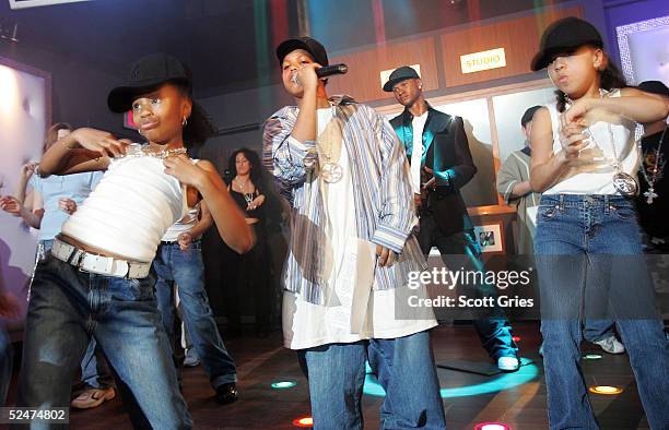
shallower of the surface at (652, 215) and the striped jacket = the striped jacket
camera-to-black cap with flat brim at (148, 80) distance = 2.16 m
viewer distance to the chain necklace at (620, 175) = 2.23 m
the surface at (18, 140) ↔ the striped jacket at (367, 186) distance = 2.27 m
the man in black vest observed depth = 3.34 m
